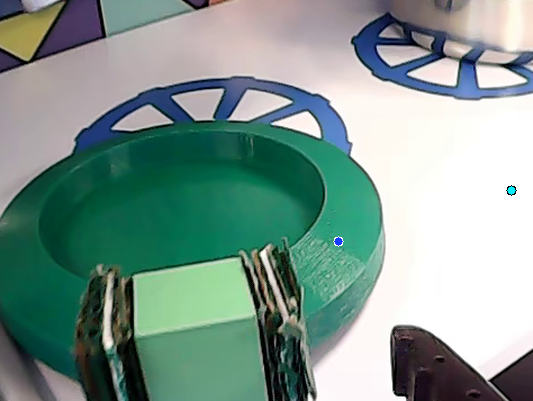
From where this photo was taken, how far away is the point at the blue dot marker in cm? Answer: Measured from the camera, the point at the blue dot marker is 20.8cm away.
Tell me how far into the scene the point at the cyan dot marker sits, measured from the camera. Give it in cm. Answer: The camera is separated from the point at the cyan dot marker by 25.6cm.
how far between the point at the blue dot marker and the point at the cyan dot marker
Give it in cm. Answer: The actual distance between the point at the blue dot marker and the point at the cyan dot marker is close to 8.3cm.
